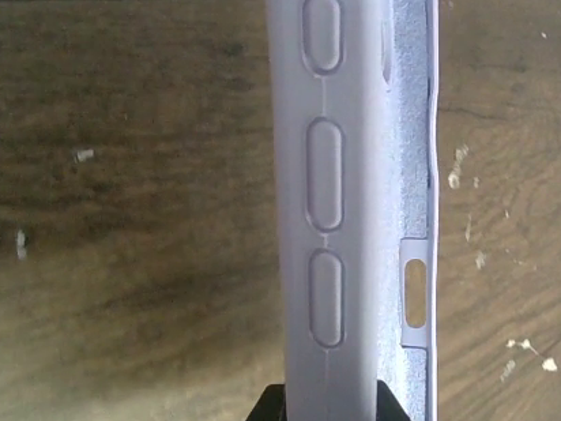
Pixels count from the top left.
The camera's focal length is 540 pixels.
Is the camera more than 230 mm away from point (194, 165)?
No
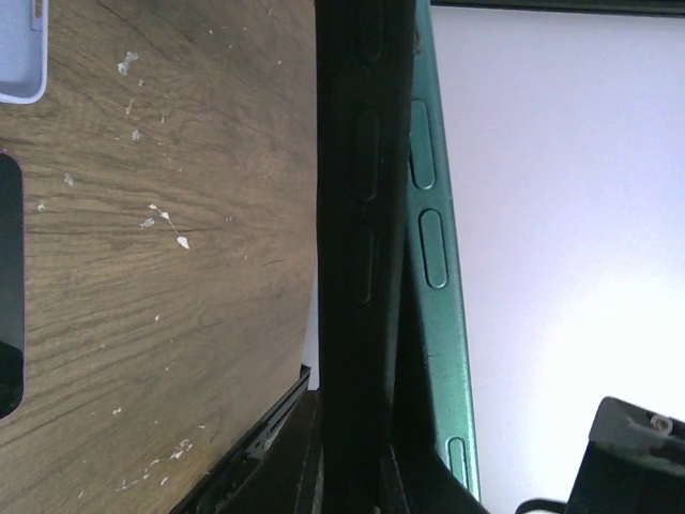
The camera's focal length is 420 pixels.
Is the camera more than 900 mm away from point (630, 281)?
No
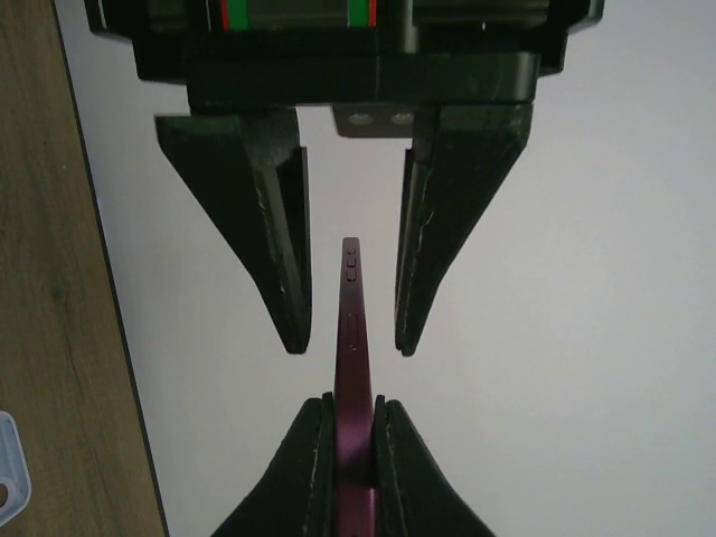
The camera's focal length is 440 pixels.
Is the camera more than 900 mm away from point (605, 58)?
No
